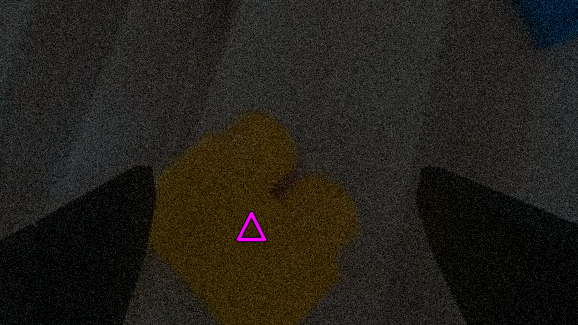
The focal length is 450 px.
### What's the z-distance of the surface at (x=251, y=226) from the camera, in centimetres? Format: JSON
{"answer_cm": 14.0}

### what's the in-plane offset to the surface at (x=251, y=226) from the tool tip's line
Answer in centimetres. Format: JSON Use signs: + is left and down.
{"left_cm": 1.0, "down_cm": 2.6}

